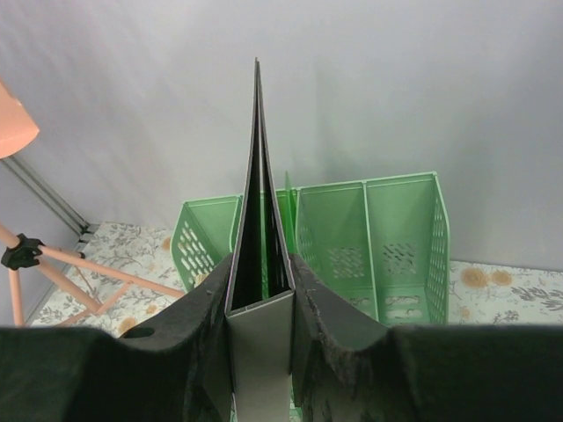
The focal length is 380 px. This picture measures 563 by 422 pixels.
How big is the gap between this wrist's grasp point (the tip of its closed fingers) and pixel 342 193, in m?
0.344

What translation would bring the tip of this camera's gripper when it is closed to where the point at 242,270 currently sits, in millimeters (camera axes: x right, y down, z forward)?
(-5, -1, -28)

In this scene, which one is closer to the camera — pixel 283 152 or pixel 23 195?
pixel 283 152

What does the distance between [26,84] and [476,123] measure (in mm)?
684

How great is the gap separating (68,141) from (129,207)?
197 millimetres

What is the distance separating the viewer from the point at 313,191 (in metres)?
0.483

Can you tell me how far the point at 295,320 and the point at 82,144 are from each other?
73.3 cm

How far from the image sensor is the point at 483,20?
0.367 metres

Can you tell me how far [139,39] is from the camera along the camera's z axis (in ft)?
1.599

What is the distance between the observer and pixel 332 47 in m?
0.428

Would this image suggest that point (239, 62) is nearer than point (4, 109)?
No

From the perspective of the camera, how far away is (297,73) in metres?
0.465

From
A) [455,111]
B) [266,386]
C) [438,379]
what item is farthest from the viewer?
[455,111]

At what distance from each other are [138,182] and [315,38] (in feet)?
1.602

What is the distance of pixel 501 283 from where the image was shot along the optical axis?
62.1 cm

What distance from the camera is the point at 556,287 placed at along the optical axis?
59.8cm

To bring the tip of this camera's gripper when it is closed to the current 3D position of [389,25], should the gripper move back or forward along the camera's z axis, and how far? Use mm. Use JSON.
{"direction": "forward", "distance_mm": 244}

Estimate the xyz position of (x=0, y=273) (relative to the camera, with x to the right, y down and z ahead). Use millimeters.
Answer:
(-626, 140, 809)

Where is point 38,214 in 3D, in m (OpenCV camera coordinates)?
(-0.585, 0.010, 0.882)

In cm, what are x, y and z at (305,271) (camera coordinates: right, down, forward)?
(0.7, 1.9, 11.9)

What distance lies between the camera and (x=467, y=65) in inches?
15.86

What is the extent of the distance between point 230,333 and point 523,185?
52.0 centimetres

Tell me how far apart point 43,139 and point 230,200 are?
0.484 m

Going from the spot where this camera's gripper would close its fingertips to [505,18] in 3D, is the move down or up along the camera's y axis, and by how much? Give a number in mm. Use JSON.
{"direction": "up", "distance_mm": 198}

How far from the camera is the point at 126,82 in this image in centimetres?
55.3

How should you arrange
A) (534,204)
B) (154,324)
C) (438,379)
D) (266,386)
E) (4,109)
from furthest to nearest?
(534,204)
(4,109)
(266,386)
(154,324)
(438,379)

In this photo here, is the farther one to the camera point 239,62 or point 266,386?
point 239,62
